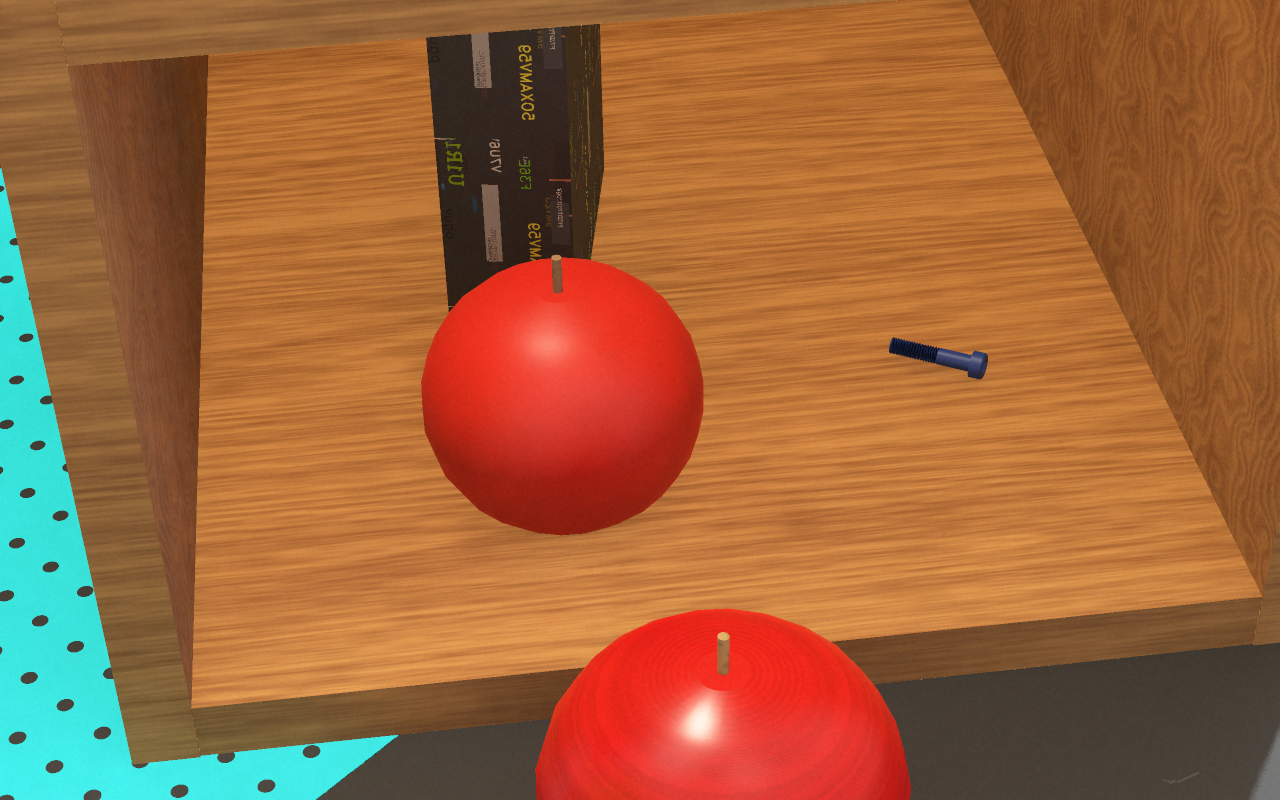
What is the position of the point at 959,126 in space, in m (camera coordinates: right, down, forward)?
(0.106, -0.090, 0.776)

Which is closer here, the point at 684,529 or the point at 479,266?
the point at 684,529

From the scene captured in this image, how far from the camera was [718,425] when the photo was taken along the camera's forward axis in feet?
2.152

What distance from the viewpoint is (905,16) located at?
2.736 feet

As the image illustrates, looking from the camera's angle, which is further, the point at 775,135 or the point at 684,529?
the point at 775,135

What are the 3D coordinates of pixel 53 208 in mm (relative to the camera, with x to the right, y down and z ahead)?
(-120, -39, 481)

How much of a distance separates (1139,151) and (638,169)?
0.560 ft

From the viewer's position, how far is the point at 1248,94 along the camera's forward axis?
0.575 metres

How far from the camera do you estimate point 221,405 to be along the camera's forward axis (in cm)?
66.7

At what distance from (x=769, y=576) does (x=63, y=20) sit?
0.793 ft

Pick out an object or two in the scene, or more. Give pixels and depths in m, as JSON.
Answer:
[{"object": "bolt", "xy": [942, 356], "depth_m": 0.670}]

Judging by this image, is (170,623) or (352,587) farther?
(352,587)

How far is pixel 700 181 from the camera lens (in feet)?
2.470

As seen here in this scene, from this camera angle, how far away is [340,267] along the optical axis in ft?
2.358

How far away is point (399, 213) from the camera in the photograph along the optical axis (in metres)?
0.741

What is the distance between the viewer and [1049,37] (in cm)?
74.4

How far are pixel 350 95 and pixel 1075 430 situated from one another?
0.286 meters

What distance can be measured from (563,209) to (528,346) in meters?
0.083
